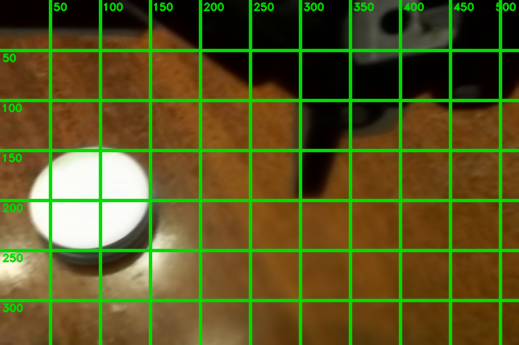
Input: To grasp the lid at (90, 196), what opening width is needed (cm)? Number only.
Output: 4.1
